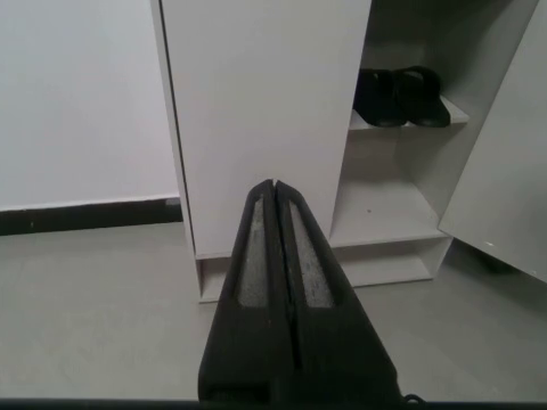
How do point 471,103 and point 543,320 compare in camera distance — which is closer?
point 471,103

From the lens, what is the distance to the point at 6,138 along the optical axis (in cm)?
73.5

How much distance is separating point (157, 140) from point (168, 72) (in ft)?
1.289

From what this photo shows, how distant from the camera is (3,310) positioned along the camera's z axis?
729 millimetres

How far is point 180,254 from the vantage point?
2.809 ft

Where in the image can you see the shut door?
(262, 114)

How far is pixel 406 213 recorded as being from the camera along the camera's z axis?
2.591ft

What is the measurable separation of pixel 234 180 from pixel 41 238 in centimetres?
60.7

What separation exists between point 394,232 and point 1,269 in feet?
2.818

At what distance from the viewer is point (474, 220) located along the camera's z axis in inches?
27.21

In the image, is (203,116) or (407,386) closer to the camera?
(203,116)

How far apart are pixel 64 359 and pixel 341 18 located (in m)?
0.720

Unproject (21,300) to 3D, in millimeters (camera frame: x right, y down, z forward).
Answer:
(-535, 202, 746)

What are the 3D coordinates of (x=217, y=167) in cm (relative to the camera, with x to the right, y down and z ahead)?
(-8.3, -5.3, 53.9)

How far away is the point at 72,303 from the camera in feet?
2.454

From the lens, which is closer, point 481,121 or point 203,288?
point 481,121

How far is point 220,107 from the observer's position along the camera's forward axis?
19.00 inches

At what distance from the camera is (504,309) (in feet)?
2.654
